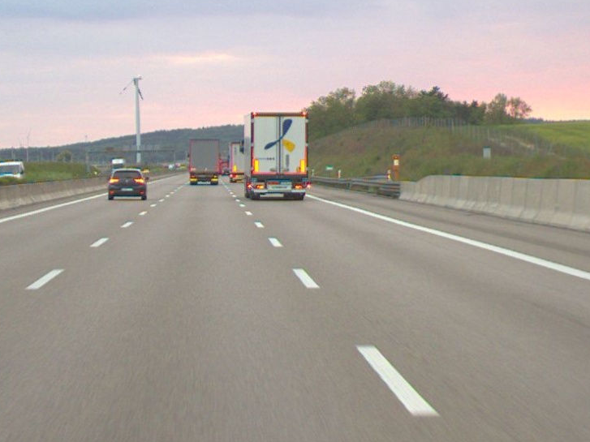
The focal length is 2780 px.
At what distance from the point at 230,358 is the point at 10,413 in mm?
5044

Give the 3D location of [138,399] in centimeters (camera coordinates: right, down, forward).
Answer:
(-104, 118, 1849)

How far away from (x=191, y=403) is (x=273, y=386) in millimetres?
1260

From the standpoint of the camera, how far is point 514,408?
17.7 metres

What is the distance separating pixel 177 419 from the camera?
1703 centimetres

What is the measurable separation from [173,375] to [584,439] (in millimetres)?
5144

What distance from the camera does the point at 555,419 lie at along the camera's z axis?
1708 centimetres

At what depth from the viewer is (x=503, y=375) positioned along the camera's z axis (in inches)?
800

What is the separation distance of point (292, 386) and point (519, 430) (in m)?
3.30

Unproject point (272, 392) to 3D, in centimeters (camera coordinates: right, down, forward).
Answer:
(-15, 117, 1901)

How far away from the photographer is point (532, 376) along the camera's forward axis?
2052 cm

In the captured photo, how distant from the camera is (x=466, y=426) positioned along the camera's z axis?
54.3ft

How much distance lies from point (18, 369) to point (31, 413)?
11.9 feet

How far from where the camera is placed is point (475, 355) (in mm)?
22684

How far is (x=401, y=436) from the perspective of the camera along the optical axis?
52.3 ft

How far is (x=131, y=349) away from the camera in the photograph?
76.7 ft

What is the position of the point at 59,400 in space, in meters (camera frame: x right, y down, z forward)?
(-1.56, 1.18, 18.37)
